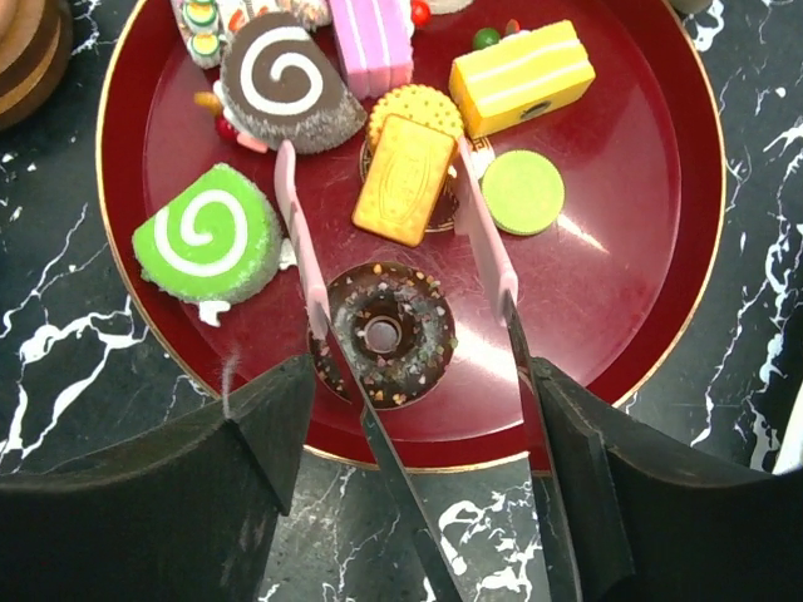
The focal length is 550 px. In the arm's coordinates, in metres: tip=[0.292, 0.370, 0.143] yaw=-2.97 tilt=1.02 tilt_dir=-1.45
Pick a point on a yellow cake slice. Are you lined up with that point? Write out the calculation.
Yellow cake slice: pixel (521, 75)
Going straight down, the gripper lands at: (403, 377)
Gap right in the picture ≈ 0.057 m
Gap up in the picture ≈ 0.145 m
Picture right, in the arm's axes = (cos(yaw), sin(yaw)) = (cos(-2.97), sin(-2.97)) = (-0.985, -0.171)
Picture up, in the arm's axes = (-sin(yaw), cos(yaw)) = (0.171, -0.985)
Move = gap right · picture right + gap up · picture up = 0.057 · (-0.985, -0.171) + 0.145 · (0.171, -0.985) = (-0.031, -0.153) m
Target = tip + move = (0.292, 0.370) + (-0.031, -0.153) = (0.261, 0.217) m
Length of the move = √((-0.031)² + (-0.153)²) = 0.156 m
Lined up (within 0.02 m)? 0.156 ≥ 0.02, so no
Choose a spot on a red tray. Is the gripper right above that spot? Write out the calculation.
Red tray: pixel (661, 314)
Going straight down, the gripper lands at: (403, 377)
Gap right in the picture ≈ 0.135 m
Gap up in the picture ≈ 0.033 m
Picture right, in the arm's axes = (cos(yaw), sin(yaw)) = (cos(-2.97), sin(-2.97)) = (-0.985, -0.171)
Picture up, in the arm's axes = (-sin(yaw), cos(yaw)) = (0.171, -0.985)
Move = gap right · picture right + gap up · picture up = 0.135 · (-0.985, -0.171) + 0.033 · (0.171, -0.985) = (-0.127, -0.056) m
Target = tip + move = (0.292, 0.370) + (-0.127, -0.056) = (0.165, 0.314) m
Length of the move = √((-0.127)² + (-0.056)²) = 0.139 m
Lined up (within 0.02 m)? 0.139 ≥ 0.02, so no
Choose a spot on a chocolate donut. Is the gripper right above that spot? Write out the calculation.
Chocolate donut: pixel (385, 332)
Going straight down, the gripper lands at: (403, 377)
Gap right in the picture ≈ -0.008 m
Gap up in the picture ≈ 0.020 m
Picture right, in the arm's axes = (cos(yaw), sin(yaw)) = (cos(-2.97), sin(-2.97)) = (-0.985, -0.171)
Picture up, in the arm's axes = (-sin(yaw), cos(yaw)) = (0.171, -0.985)
Move = gap right · picture right + gap up · picture up = -0.008 · (-0.985, -0.171) + 0.020 · (0.171, -0.985) = (0.011, -0.018) m
Target = tip + move = (0.292, 0.370) + (0.011, -0.018) = (0.303, 0.352) m
Length of the move = √(0.011² + (-0.018)²) = 0.021 m
Lined up (within 0.02 m)? 0.021 ≥ 0.02, so no
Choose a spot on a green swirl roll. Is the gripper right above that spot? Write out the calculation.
Green swirl roll: pixel (207, 235)
Going straight down, the gripper lands at: (403, 377)
Gap right in the picture ≈ -0.083 m
Gap up in the picture ≈ 0.060 m
Picture right, in the arm's axes = (cos(yaw), sin(yaw)) = (cos(-2.97), sin(-2.97)) = (-0.985, -0.171)
Picture up, in the arm's axes = (-sin(yaw), cos(yaw)) = (0.171, -0.985)
Move = gap right · picture right + gap up · picture up = -0.083 · (-0.985, -0.171) + 0.060 · (0.171, -0.985) = (0.092, -0.045) m
Target = tip + move = (0.292, 0.370) + (0.092, -0.045) = (0.384, 0.325) m
Length of the move = √(0.092² + (-0.045)²) = 0.102 m
Lined up (within 0.02 m)? 0.102 ≥ 0.02, so no
